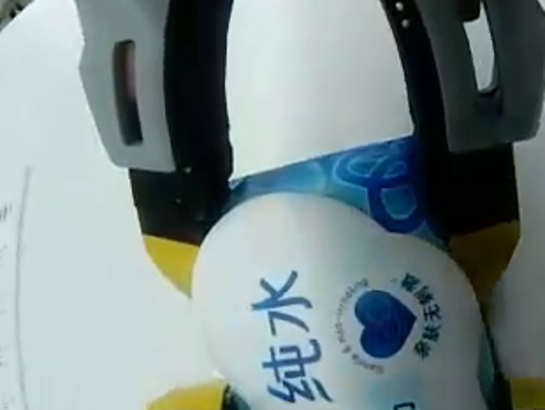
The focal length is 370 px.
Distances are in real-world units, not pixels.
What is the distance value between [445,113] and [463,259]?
0.139ft

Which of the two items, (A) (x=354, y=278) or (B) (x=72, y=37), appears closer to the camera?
(A) (x=354, y=278)

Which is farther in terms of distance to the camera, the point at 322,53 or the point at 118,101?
the point at 322,53

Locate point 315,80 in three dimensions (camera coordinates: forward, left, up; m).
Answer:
(0.207, -0.023, 0.072)

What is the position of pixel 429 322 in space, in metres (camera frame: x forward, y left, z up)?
(0.085, -0.039, -0.030)

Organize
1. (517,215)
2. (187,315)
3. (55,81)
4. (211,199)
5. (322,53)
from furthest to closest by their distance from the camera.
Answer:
(55,81), (322,53), (187,315), (211,199), (517,215)

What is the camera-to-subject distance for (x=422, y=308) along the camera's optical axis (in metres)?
0.09

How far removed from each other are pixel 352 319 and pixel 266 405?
0.112ft

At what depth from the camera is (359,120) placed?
188 millimetres

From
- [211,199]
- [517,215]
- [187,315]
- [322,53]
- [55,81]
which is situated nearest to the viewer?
[517,215]

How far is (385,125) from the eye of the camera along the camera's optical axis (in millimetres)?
181

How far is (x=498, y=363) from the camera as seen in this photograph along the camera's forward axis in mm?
126

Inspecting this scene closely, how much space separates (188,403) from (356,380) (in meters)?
0.04

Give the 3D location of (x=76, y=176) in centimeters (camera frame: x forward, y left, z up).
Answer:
(25.4, 15.0, 2.2)

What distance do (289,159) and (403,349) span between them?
0.415ft

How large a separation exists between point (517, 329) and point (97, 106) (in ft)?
0.56

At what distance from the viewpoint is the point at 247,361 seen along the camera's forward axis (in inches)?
3.80

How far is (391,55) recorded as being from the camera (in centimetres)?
19.6

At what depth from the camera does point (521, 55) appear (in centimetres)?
5.7

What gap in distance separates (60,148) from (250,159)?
0.612 feet

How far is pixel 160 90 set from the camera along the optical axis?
0.260 feet

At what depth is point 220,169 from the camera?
0.339 ft
